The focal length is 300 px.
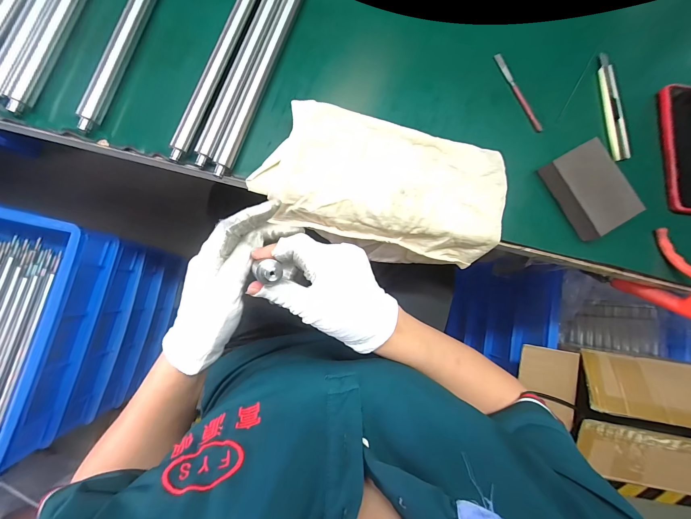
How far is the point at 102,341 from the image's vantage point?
0.66 m

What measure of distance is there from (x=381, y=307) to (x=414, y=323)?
0.04 m

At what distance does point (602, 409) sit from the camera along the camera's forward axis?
1.542ft

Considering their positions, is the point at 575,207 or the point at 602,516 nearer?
the point at 602,516

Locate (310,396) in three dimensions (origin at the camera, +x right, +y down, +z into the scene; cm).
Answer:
(-2.7, 10.4, 23.1)

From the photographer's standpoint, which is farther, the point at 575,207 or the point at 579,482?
the point at 575,207

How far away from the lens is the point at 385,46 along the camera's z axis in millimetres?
346

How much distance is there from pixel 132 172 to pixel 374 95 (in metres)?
1.27

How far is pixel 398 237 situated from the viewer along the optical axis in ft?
1.13

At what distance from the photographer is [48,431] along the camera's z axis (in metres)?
0.55

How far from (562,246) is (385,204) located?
20.4 cm

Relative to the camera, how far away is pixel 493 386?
0.987 feet

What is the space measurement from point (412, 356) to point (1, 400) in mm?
642

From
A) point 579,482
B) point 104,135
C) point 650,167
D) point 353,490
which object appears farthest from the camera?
point 650,167

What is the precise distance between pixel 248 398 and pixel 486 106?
0.39 meters

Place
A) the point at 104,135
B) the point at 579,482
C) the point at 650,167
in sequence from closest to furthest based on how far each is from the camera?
the point at 579,482, the point at 104,135, the point at 650,167

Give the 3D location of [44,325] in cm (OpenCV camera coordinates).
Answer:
(-47.9, 10.6, 48.3)

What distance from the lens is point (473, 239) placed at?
330 mm

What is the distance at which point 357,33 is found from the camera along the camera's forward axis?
0.35m

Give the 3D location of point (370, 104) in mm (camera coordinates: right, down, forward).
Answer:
(28, -174, 340)

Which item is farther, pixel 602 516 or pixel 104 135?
pixel 104 135

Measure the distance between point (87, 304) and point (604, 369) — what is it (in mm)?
920

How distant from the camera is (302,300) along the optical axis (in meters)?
0.24
